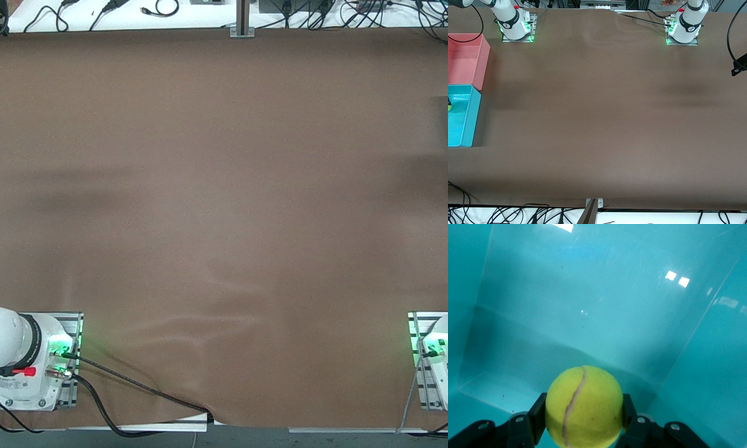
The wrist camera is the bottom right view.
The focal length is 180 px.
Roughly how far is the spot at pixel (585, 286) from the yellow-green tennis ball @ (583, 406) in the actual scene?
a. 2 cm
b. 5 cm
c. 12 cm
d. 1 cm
c

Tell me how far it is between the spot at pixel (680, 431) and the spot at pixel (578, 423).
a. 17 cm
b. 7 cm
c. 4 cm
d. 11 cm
b

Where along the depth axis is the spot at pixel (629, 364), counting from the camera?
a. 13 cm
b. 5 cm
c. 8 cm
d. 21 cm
d

